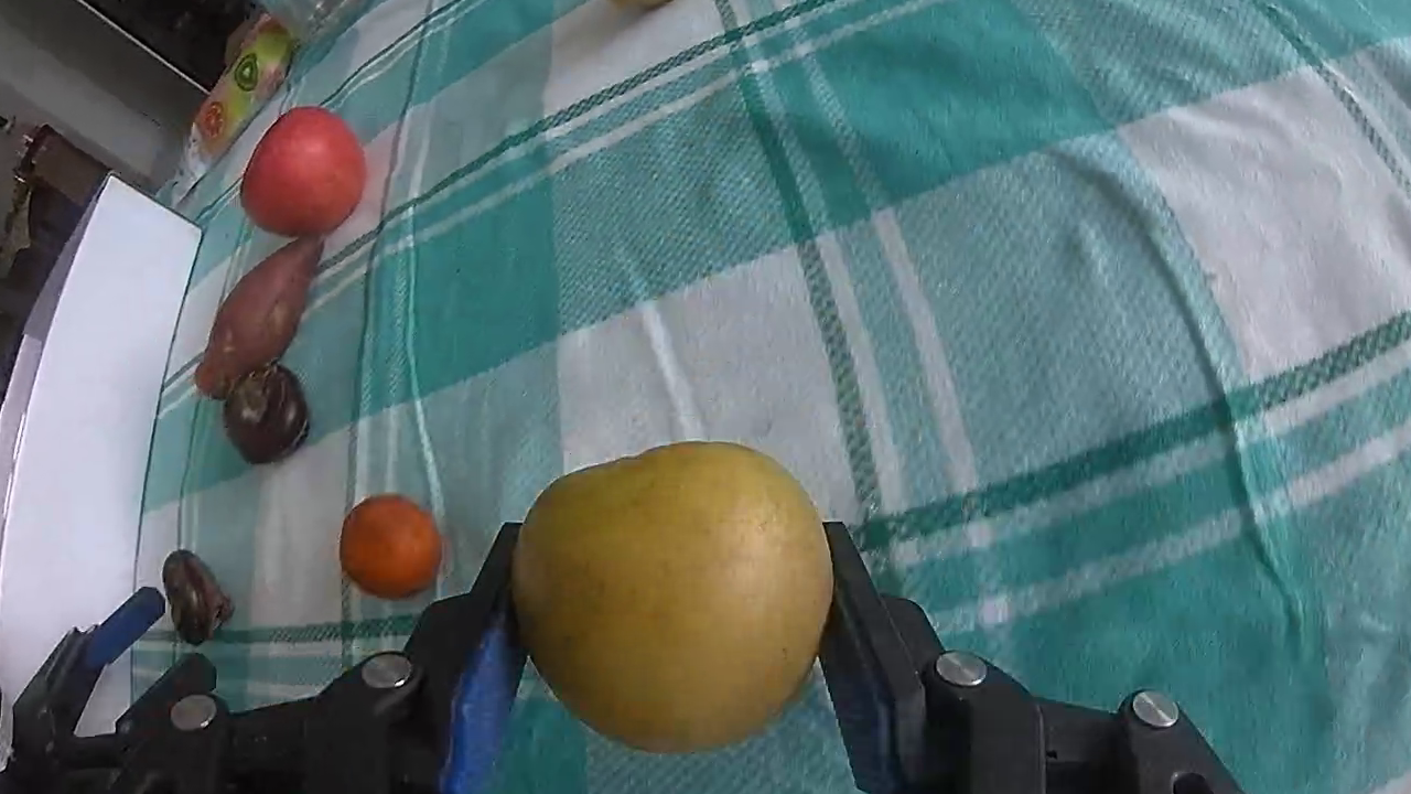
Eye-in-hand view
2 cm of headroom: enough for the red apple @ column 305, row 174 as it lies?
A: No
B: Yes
A
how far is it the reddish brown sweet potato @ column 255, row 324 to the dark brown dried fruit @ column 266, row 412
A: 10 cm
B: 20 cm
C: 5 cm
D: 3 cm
C
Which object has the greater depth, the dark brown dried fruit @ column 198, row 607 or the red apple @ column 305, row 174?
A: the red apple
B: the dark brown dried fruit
A
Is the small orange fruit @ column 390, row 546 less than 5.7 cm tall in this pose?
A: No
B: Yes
B
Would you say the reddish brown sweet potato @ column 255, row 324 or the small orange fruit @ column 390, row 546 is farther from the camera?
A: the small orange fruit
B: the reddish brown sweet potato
B
